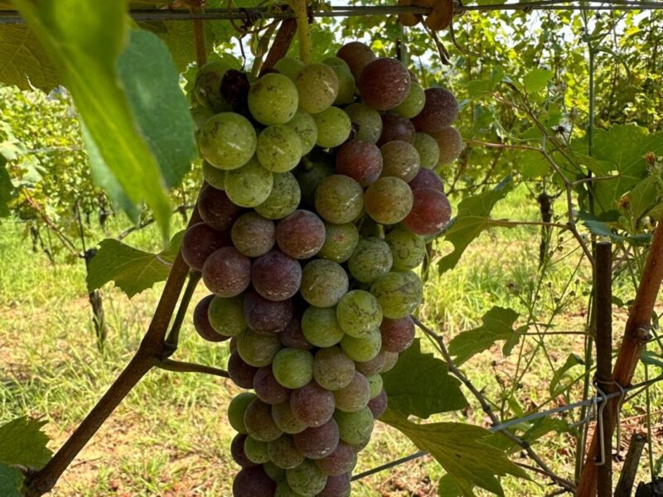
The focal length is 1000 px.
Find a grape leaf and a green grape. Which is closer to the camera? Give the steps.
Grape leaf: at (131, 266), depth ~ 42.1 cm
Green grape: at (227, 141), depth ~ 27.8 cm
Depths: 27.8 < 42.1
Closer: green grape
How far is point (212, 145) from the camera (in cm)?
27.7
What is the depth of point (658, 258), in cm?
38.9
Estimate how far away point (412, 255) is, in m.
0.323
